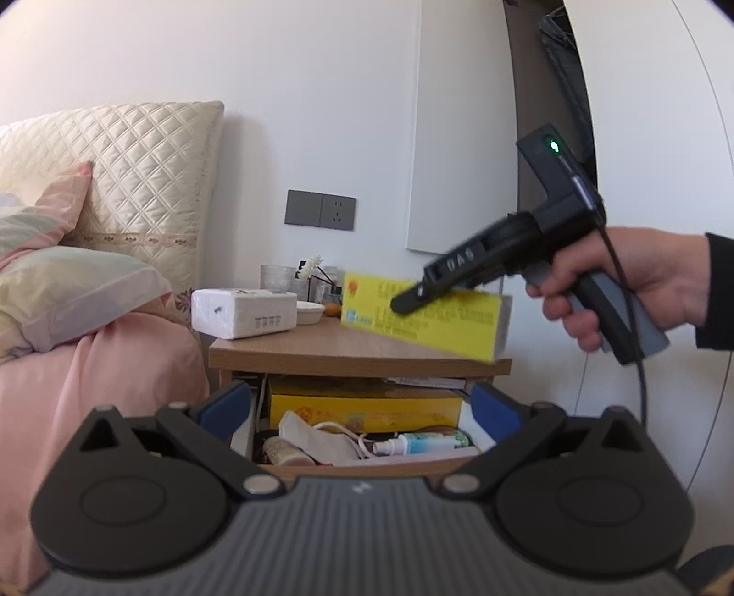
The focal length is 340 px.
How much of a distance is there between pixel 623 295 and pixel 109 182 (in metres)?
0.86

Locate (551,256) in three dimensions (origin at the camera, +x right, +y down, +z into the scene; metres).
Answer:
(0.138, -0.035, 0.221)

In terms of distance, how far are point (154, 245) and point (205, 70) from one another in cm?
52.4

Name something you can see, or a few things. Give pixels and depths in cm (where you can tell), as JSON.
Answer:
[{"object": "motion-blurred yellow box", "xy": [427, 317], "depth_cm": 28.8}, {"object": "open drawer", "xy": [367, 461]}]

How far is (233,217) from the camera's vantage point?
0.77 m

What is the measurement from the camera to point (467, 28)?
2.724ft

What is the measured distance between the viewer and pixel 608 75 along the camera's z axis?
0.50 meters

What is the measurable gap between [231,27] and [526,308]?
1178 millimetres

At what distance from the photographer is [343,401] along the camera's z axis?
416 millimetres

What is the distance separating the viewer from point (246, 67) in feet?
2.34

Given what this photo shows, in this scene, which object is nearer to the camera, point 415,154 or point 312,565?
point 312,565

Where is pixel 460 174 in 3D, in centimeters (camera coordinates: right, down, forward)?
(27.3, -36.8, 88.3)

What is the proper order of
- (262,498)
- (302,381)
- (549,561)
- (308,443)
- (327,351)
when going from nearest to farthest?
(549,561) → (262,498) → (308,443) → (327,351) → (302,381)

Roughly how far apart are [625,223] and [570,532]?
29.24 inches

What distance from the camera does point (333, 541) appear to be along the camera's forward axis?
0.145ft

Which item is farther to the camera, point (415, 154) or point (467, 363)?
point (415, 154)

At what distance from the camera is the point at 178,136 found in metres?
0.59

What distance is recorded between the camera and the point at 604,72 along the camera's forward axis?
1.683 feet
